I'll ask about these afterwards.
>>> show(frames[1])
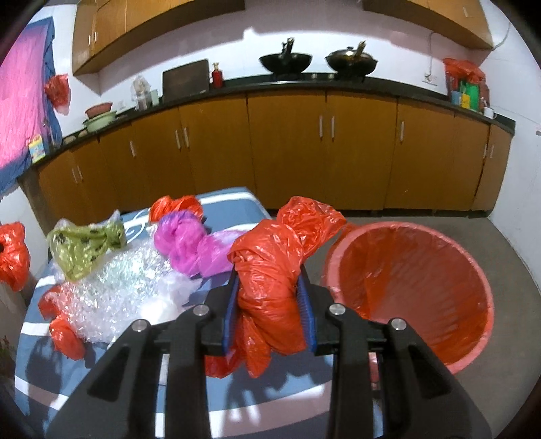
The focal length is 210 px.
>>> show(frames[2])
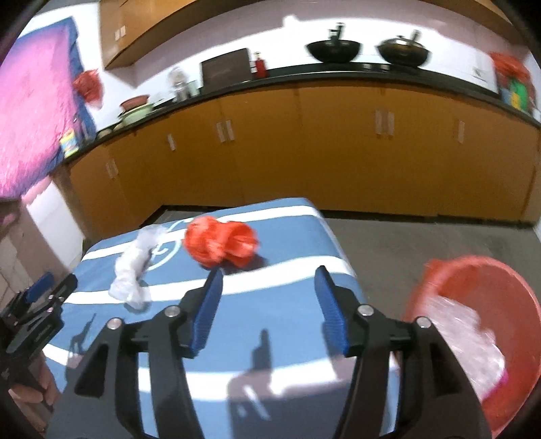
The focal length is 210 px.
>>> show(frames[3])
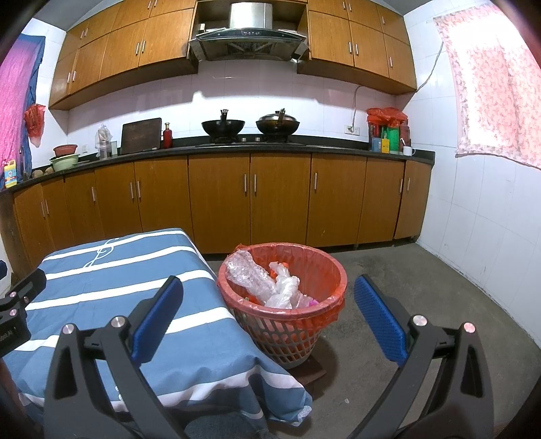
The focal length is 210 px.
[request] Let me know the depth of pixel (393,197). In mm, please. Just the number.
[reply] 1388
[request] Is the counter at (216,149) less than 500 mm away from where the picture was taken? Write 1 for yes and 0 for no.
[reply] 0
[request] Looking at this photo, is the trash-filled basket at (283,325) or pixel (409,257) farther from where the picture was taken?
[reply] pixel (409,257)
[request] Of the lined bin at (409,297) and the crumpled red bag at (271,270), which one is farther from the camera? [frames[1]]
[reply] lined bin
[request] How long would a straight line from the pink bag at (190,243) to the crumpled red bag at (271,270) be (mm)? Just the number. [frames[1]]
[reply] 170
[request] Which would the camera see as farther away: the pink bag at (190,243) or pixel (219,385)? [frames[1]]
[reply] pink bag at (190,243)
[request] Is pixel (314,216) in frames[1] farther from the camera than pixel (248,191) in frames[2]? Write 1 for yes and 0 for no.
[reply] 0
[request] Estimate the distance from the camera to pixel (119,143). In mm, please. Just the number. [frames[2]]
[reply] 1053
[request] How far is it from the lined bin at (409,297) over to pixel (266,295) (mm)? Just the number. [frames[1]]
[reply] 404
